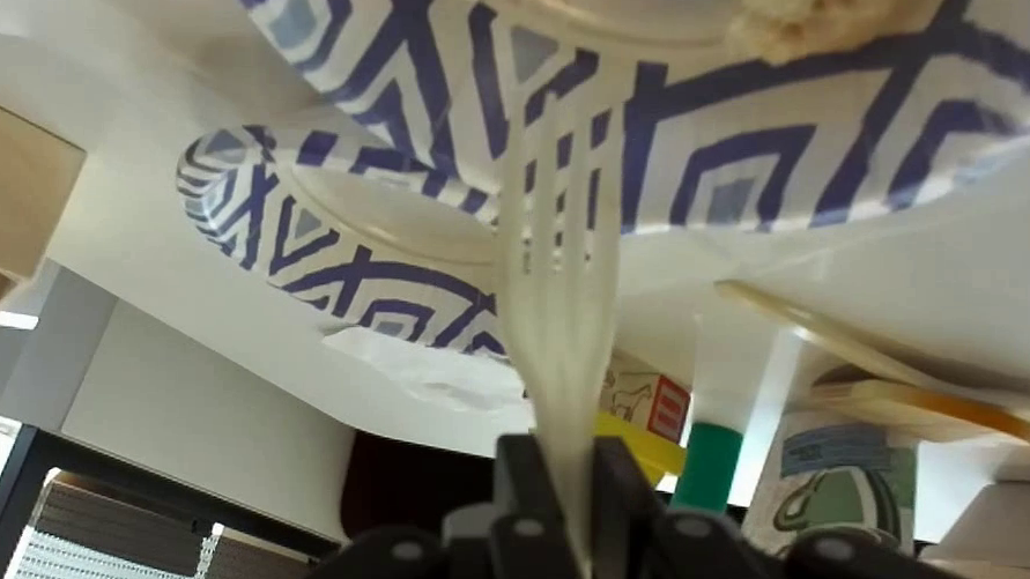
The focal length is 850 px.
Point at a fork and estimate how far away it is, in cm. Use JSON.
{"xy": [555, 261], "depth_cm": 17.7}
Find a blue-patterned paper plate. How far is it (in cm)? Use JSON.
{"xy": [822, 140], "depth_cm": 17.3}
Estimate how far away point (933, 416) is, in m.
0.31
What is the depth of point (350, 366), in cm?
59.2
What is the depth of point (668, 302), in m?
0.33
